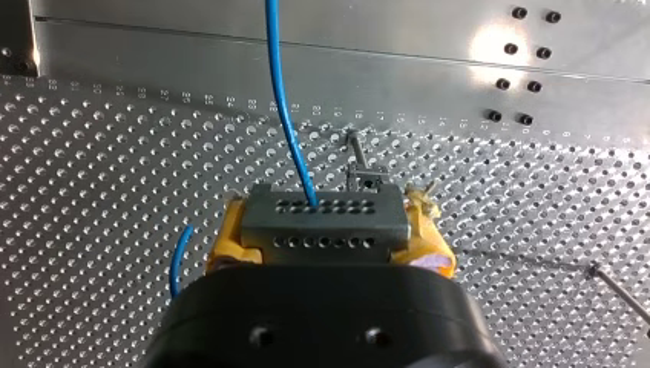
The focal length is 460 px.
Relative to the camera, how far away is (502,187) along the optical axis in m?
0.466

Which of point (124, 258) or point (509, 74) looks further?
point (124, 258)

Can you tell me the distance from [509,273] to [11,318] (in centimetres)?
54.8

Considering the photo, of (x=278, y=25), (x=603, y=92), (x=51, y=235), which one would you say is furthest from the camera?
(x=51, y=235)

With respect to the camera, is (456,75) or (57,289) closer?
(456,75)

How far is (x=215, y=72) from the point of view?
41.9 centimetres

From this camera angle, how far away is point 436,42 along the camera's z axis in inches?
16.26

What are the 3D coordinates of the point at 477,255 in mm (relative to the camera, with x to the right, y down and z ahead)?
(161, 62, 494)

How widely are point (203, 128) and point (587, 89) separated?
0.361m

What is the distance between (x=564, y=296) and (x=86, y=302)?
20.74 inches

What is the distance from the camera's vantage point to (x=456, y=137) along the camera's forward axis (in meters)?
0.445

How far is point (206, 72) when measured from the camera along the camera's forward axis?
1.373 feet

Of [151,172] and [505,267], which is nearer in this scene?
[151,172]

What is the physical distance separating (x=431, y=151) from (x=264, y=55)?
181mm

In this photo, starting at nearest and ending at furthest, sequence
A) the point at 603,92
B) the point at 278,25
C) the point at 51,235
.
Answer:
the point at 278,25, the point at 603,92, the point at 51,235

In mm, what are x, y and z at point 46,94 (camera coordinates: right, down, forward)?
(-255, -94, 422)

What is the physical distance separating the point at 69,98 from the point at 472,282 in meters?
0.443

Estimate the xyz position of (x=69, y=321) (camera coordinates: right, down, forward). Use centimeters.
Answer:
(-28.4, 13.7, 51.2)

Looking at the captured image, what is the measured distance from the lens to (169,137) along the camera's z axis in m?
0.439

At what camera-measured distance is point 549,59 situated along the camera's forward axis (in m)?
0.420

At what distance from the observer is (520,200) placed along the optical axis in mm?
471

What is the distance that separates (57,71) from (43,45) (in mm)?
24

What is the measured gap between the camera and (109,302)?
0.504 m
